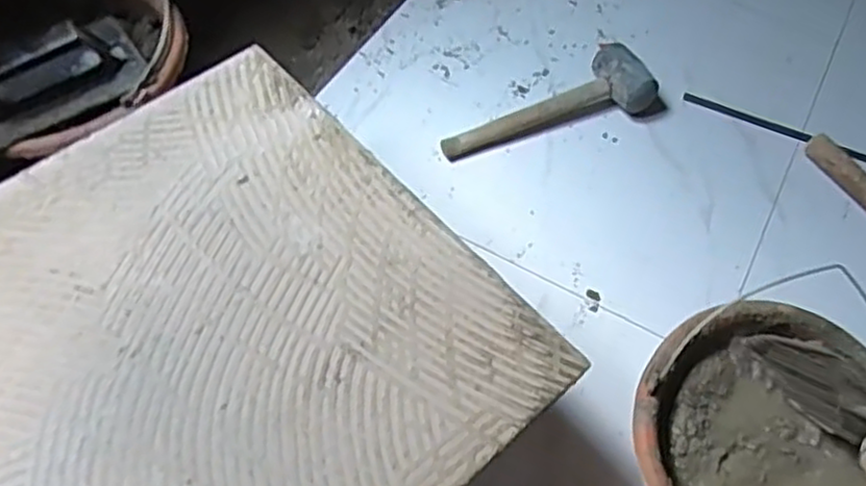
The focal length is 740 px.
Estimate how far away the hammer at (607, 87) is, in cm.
99.6
